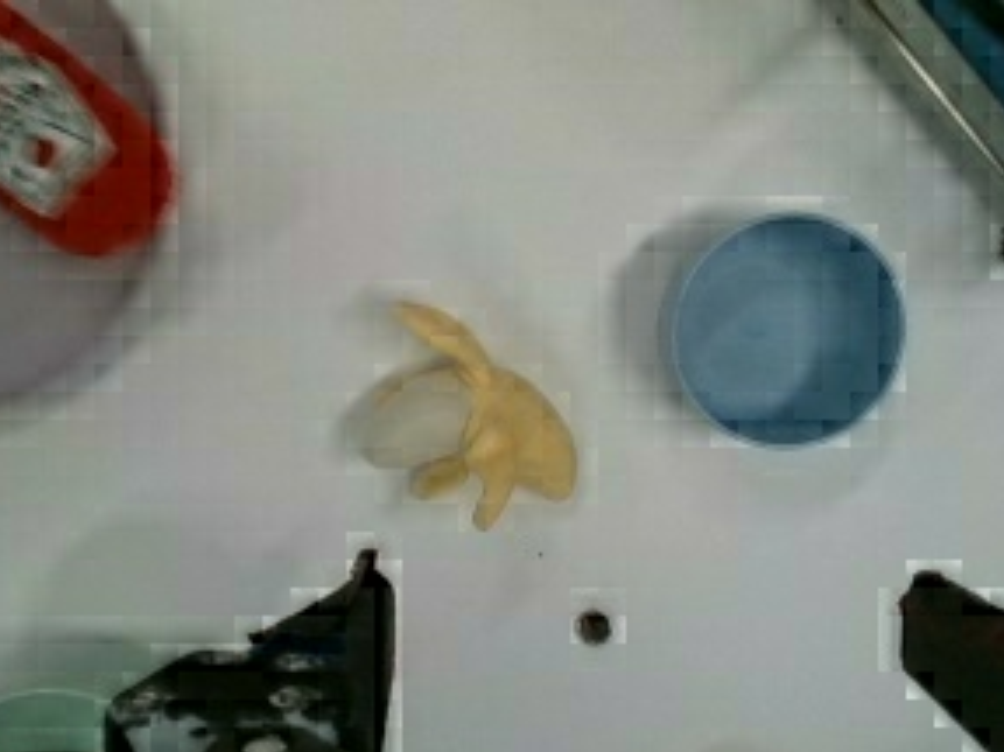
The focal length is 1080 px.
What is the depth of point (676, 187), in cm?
54.7
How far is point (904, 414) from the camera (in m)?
0.53
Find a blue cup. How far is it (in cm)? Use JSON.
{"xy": [785, 327], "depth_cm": 52.5}
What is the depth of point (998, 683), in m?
0.14
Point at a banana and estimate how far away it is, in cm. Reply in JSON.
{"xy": [477, 428], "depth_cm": 52.4}
